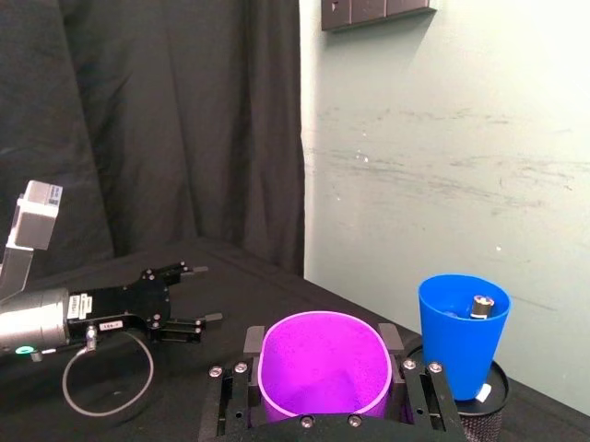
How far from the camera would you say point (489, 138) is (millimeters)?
Looks like 663 mm.
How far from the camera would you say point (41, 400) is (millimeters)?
Looks like 412 mm.
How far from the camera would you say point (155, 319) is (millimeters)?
Looks like 373 mm.
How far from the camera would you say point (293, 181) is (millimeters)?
Looks like 987 mm.
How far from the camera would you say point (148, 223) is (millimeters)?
Looks like 840 mm.
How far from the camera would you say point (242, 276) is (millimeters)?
Looks like 708 mm.
